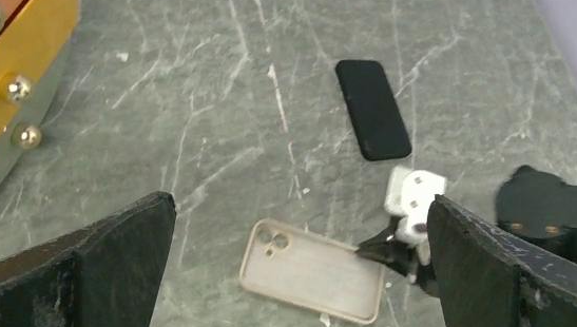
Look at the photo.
does the spot at pixel 81,148 exceed 9.3 inches in distance from the camera Answer: Yes
In terms of distance from the camera, by what margin does the spot at pixel 209,49 exceed the spot at pixel 512,323 (inches)? Answer: 19.2
Depth-wise, the spot at pixel 280,4 or the spot at pixel 210,276: which comes first? Answer: spot at pixel 210,276
Work out how far the spot at pixel 210,153 is from the camera's viewpoint. In inches, please. Answer: 20.2
Work out how far the spot at pixel 307,102 is from the camera's viewpoint. In inches, please. Answer: 23.1
what's the real distance the spot at pixel 210,153 to the spot at pixel 210,276
In inches, please. Answer: 5.3
